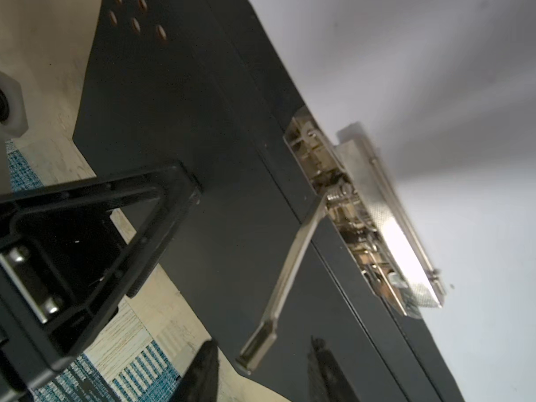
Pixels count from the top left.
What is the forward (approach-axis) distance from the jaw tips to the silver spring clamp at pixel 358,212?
4.3 cm.
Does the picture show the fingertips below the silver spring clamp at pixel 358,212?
Yes.
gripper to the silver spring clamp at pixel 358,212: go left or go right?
Right.
